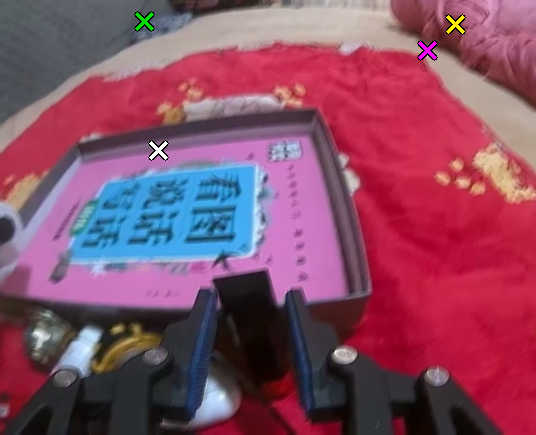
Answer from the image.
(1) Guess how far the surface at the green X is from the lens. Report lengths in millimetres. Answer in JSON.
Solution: {"estimate_mm": 1252}
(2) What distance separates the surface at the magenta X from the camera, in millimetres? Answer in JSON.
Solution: {"estimate_mm": 650}
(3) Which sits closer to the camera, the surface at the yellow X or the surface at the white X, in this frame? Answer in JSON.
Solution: {"estimate": "surface at the white X"}
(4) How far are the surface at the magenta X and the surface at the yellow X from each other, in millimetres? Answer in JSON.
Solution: {"estimate_mm": 118}
